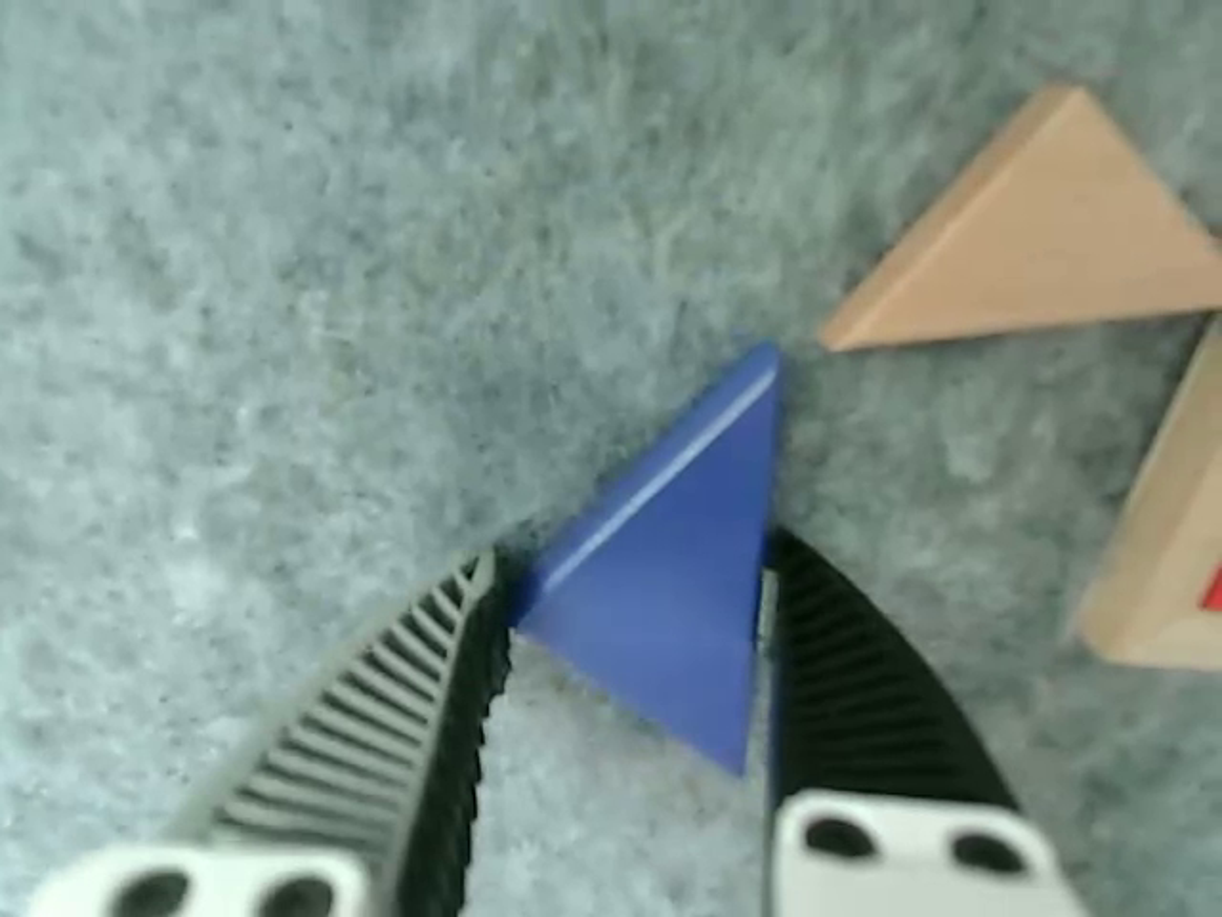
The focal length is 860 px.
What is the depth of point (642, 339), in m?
0.103
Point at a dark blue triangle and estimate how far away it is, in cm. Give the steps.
Location: (669, 554)
Edge pixels: (550, 539), (767, 560)
Size in the image = √((767 − 550)² + (560 − 539)²) = 218 px
True size ≈ 2.8 cm
Depth = focal length × true size / size in the image = 860 × 2.8 / 218 = 11.0 cm
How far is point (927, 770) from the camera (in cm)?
8.3
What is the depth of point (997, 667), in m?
0.127
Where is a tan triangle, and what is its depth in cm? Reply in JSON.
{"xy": [1041, 230], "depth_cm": 9.1}
